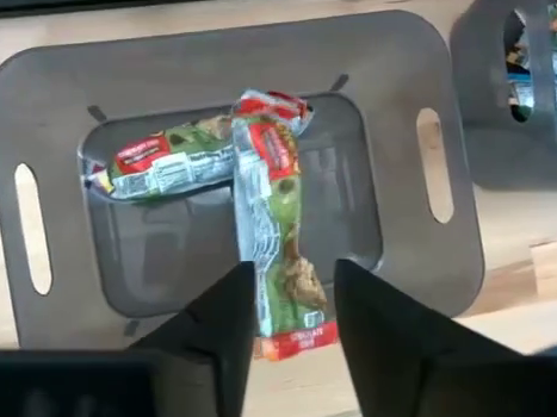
Q: The spot at (363, 393) or the spot at (8, 292): which one is nearer the camera?
A: the spot at (363, 393)
Q: Could you estimate how far the spot at (332, 150) is from the camera? Give it in inches.
A: 9.8 inches
Q: Where along the depth axis is the spot at (443, 244), counting from the camera? Give it in inches.
A: 10.2 inches
Q: I'm wondering how far the spot at (8, 292) is from the spot at (78, 136). Give it in inches.
A: 3.9 inches
Q: For this image, is the spot at (113, 325) less than 20 inches away from the camera?
A: yes
Q: Find the distance between the spot at (144, 98) and the camera. Give it in inches.
A: 8.8 inches
